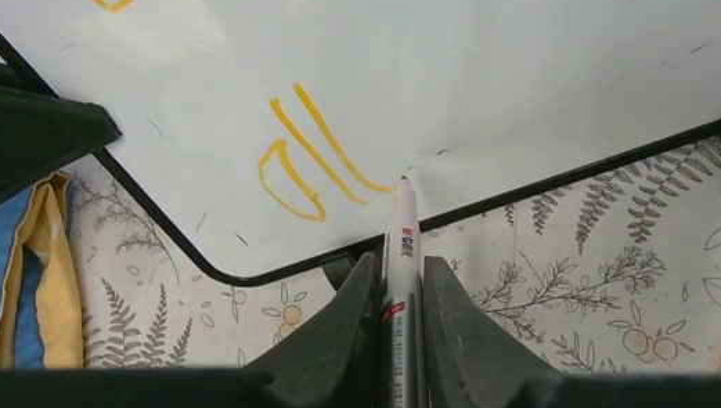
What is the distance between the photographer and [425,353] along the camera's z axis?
0.373 feet

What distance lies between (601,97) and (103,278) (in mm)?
276

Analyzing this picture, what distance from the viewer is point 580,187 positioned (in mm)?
242

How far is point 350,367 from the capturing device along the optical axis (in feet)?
0.266

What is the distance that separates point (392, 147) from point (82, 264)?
8.66 inches

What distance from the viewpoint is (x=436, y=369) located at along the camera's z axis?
0.084 metres

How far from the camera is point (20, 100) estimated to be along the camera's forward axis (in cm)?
21.1

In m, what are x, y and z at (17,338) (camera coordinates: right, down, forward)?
(-0.182, 0.071, 0.332)

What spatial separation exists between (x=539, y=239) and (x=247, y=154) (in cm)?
12.2

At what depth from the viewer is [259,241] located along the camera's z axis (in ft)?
0.841

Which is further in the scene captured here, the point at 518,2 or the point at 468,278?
the point at 468,278

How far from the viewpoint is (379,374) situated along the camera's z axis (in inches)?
4.20

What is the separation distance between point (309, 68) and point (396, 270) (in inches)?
3.53

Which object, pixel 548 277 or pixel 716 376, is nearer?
pixel 716 376

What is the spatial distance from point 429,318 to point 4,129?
176 mm

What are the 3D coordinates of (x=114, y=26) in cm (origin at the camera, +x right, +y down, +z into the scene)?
(-8.1, -5.9, 20.4)

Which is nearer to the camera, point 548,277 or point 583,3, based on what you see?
point 583,3

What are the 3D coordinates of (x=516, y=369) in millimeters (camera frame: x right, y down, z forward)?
(21, 22, 78)

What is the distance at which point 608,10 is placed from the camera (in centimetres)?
17.9

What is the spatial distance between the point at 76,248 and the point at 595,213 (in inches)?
11.22

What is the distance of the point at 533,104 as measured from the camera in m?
0.202

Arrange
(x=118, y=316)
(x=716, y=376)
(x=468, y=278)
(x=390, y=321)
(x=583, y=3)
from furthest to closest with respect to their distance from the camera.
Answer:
(x=118, y=316) → (x=468, y=278) → (x=583, y=3) → (x=390, y=321) → (x=716, y=376)

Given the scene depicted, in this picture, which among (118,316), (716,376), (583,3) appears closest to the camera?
(716,376)
